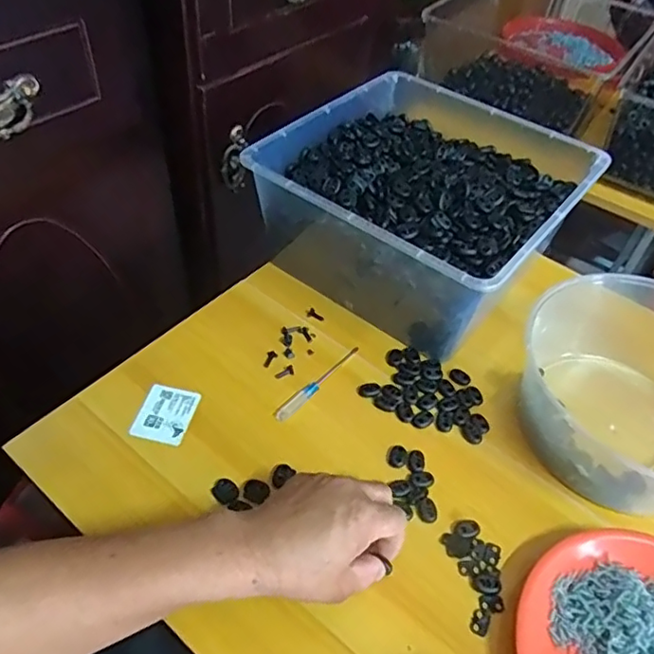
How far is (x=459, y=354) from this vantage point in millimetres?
633

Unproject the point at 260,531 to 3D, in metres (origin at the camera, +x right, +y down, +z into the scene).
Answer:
(-0.045, 0.137, 0.390)

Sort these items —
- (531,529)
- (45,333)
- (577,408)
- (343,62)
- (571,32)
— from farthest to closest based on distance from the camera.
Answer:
(571,32), (343,62), (45,333), (577,408), (531,529)

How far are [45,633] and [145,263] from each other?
0.471 meters

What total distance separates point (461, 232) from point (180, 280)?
38.0cm

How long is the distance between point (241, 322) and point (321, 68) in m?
0.388

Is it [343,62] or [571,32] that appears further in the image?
[571,32]

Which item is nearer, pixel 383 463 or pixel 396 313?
pixel 383 463

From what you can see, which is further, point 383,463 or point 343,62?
point 343,62

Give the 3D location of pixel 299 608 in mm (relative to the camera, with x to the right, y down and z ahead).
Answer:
(-20, 211, 437)

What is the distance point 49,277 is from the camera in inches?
25.48

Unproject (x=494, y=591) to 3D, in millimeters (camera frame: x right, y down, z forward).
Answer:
(132, 209, 461)

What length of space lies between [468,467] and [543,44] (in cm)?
109.6

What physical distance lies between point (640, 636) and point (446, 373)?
273 mm

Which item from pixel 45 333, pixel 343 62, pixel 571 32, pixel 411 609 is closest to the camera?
pixel 411 609

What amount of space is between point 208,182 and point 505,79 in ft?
2.115

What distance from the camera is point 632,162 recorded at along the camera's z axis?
841mm

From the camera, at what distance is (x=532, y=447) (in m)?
0.561

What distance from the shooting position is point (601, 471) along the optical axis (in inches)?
21.23

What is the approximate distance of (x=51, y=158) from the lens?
0.569m

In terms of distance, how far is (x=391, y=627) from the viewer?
0.440m

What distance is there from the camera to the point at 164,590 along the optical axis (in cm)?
36.4

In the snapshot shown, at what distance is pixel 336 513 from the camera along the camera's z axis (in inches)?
15.76
